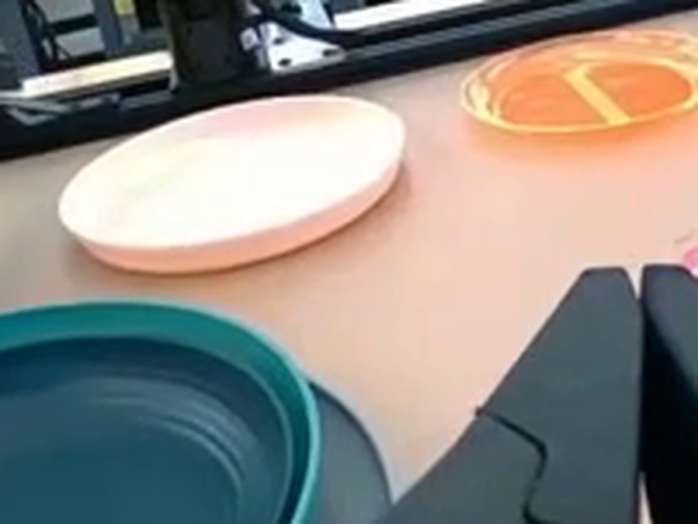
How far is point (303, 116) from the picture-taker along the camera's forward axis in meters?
0.693

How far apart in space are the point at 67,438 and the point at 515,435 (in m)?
0.373

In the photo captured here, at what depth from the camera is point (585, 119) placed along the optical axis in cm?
62.8

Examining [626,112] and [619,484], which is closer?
[619,484]

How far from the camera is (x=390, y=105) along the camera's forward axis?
713 millimetres

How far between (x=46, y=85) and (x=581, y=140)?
1.361 ft

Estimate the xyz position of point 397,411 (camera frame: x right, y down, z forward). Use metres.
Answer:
(0.019, 0.054, 0.426)

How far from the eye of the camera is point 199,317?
1.376 ft

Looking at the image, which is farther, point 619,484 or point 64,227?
point 64,227

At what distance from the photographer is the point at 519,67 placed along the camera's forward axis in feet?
2.326

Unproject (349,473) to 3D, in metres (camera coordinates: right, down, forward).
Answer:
(0.002, 0.068, 0.379)

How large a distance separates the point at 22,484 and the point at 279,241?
7.37 inches

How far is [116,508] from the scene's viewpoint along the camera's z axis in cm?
39.2

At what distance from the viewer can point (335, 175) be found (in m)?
0.614

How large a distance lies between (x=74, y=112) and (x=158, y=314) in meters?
0.366

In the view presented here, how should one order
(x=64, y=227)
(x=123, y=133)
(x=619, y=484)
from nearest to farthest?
(x=619, y=484), (x=64, y=227), (x=123, y=133)

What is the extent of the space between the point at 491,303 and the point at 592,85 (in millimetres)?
238

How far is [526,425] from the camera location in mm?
73

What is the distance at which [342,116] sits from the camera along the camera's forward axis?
67.6 cm

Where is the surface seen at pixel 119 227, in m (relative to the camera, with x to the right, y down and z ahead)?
(-0.116, -0.020, 0.610)

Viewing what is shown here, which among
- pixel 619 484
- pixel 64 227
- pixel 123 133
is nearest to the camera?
pixel 619 484

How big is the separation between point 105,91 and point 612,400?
0.768m
